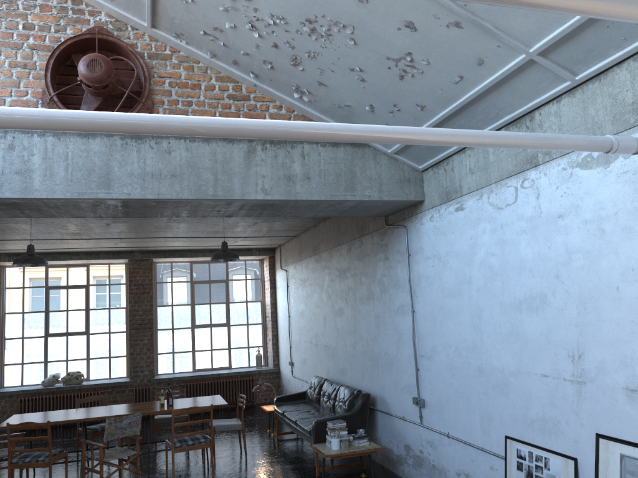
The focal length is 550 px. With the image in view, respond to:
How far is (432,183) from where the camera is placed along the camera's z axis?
6.31 meters

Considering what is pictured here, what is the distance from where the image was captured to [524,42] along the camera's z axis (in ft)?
13.0

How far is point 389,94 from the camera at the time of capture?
5265mm

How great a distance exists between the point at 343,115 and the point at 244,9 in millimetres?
1612

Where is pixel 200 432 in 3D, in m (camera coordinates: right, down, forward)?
(-1.65, 2.69, 7.68)

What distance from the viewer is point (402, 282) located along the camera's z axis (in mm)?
7101

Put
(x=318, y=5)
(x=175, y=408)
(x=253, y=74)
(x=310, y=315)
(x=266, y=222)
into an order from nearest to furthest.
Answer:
(x=318, y=5) < (x=253, y=74) < (x=175, y=408) < (x=266, y=222) < (x=310, y=315)

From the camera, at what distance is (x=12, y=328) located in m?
13.1

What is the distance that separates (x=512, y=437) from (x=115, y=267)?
11.4 meters

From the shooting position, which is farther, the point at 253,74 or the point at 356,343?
the point at 356,343

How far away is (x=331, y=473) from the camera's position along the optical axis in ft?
22.5

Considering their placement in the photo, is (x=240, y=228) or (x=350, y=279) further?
(x=240, y=228)

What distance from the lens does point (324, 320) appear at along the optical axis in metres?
10.3

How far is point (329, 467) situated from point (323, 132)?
237 inches

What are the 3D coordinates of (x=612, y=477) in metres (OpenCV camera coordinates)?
(2.03, 1.65, 3.82)

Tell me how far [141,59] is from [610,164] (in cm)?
456

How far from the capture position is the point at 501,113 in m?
4.87

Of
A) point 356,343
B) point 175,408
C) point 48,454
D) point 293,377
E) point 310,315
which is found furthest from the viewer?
point 293,377

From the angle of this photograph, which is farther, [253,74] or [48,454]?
[48,454]

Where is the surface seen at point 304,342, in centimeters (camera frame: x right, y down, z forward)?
(-30, 217, 1165)

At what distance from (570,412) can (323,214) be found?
3.74 m

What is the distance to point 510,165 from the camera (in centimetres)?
494

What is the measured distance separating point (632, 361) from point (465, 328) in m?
2.05
